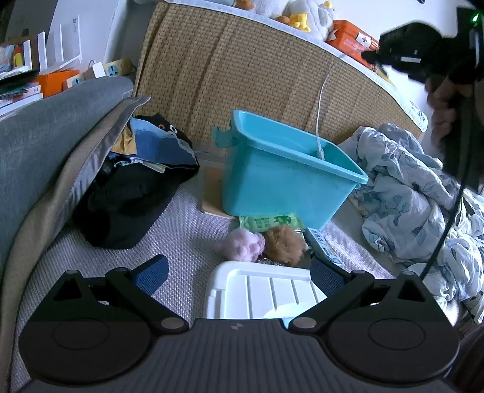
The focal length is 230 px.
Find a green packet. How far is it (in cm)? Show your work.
Location: (269, 221)
Edge pixels: (239, 223), (302, 222)
Size in the image = sqrt((302 - 239)^2 + (223 - 222)^2) = 63 px
Physical size: about 10.8 cm
Depth = focal length * physical size / size in the image = 230 * 10.8 / 63 = 39.4 cm
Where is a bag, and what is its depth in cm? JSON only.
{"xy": [136, 181], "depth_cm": 34.5}
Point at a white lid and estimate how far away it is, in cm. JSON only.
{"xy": [266, 290], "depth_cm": 27.2}
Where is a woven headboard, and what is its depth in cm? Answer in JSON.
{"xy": [257, 79], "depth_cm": 55.7}
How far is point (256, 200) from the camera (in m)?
0.38
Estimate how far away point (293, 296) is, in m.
0.27
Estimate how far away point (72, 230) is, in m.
0.25
